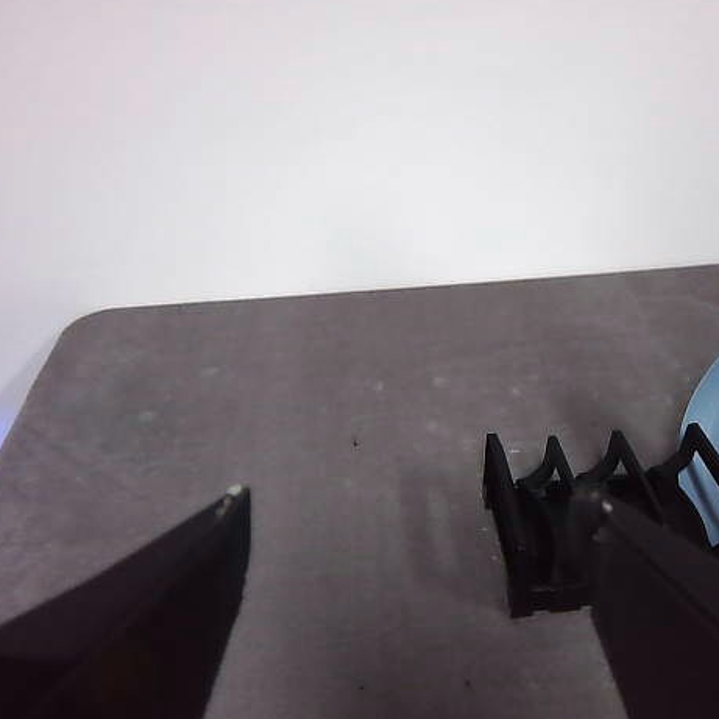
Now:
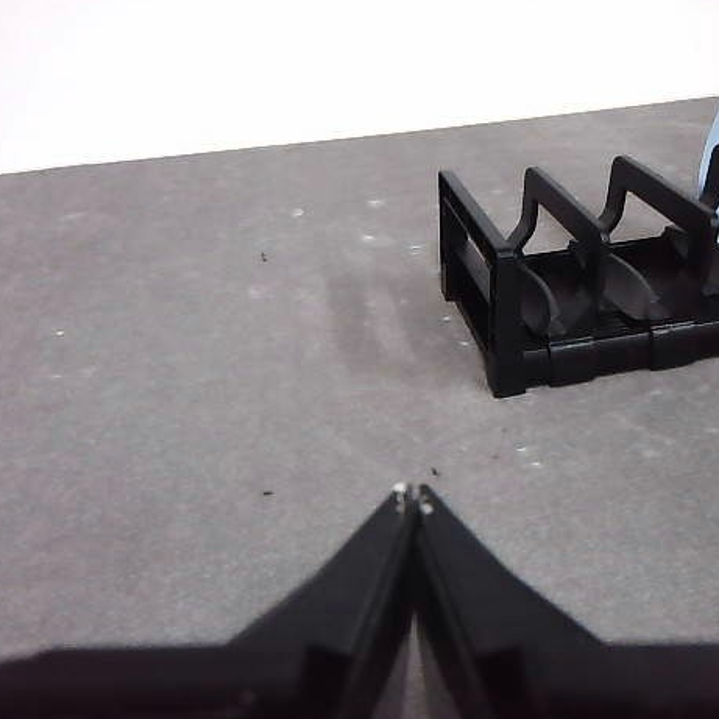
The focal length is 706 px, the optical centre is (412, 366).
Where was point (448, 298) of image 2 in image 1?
[487, 506]
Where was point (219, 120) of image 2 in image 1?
[318, 271]
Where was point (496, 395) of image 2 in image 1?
[512, 616]
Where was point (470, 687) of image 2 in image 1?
on the gripper
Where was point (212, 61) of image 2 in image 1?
[317, 230]
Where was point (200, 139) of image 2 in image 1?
[301, 283]
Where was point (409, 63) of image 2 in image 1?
[474, 232]
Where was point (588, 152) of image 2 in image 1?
[613, 332]
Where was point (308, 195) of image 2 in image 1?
[387, 366]
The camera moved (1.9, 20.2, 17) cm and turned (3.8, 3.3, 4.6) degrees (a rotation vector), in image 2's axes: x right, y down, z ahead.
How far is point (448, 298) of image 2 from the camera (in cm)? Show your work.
Match in image 1: (487, 506)
Lens distortion: small
Corrected for the turn = (487, 506) rotated by (-3.8, -3.3, -4.6) degrees = (460, 550)
Parallax in y = 550 - 298 = 252 px
Pixels from centre = 550 - 366 = 184 px
Depth = (focal length * move down - pixels from centre * move ahead) / parallax = (706 * 20.2 - 184 * 17) / 252 = (14261.2 - 3128) / 252 = 11133.2 / 252 = 44.2 cm
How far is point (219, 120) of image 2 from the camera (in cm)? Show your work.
Match in image 1: (318, 271)
Lens distortion: small
Corrected for the turn = (318, 271) rotated by (-3.8, -3.3, -4.6) degrees = (272, 327)
Parallax in y = 327 - 120 = 207 px
Pixels from centre = 327 - 366 = -39 px
Depth = (focal length * move down - pixels from centre * move ahead) / parallax = (706 * 20.2 - (-39) * 17) / 207 = (14261.2 - (-663)) / 207 = 14924.2 / 207 = 72.1 cm
